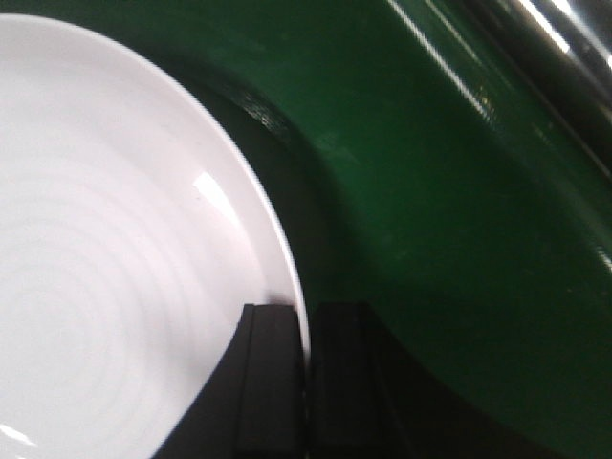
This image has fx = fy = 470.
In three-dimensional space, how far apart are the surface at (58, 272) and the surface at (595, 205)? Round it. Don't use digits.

Seven inches

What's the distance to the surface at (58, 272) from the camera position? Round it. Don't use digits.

Seven inches

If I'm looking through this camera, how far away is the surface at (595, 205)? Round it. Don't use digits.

Five inches

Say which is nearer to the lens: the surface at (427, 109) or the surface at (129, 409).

The surface at (427, 109)

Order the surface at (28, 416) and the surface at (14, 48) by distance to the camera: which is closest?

The surface at (14, 48)

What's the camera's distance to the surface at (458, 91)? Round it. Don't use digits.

Five inches

